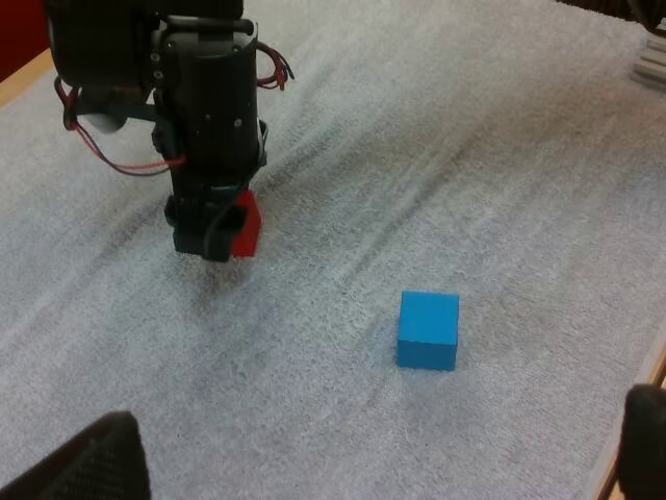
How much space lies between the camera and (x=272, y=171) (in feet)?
1.89

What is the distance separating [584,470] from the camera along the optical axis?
0.39 m

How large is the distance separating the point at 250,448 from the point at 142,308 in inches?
6.06

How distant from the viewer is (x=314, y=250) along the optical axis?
0.52 metres

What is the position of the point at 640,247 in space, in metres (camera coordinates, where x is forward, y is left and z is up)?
(0.480, -0.221, 0.010)

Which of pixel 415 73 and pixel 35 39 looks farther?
pixel 35 39

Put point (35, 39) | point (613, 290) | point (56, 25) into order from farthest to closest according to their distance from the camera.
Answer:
point (35, 39), point (613, 290), point (56, 25)

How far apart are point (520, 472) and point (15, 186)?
0.52 metres

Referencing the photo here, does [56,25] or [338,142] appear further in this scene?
[338,142]

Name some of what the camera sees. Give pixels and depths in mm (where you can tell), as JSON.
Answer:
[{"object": "blue cube", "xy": [429, 329], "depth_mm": 424}, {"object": "red cube", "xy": [247, 226]}]

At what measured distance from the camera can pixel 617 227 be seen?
49.3 cm

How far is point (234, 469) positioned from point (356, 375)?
0.10 m

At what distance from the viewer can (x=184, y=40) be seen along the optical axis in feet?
1.13

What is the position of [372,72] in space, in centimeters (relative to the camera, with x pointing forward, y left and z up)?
(63.8, -2.6, 19.0)

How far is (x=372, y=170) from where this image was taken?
1.846ft

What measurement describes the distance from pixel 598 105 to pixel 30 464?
0.54m

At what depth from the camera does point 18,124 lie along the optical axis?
26.04 inches

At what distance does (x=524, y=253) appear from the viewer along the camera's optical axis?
491mm
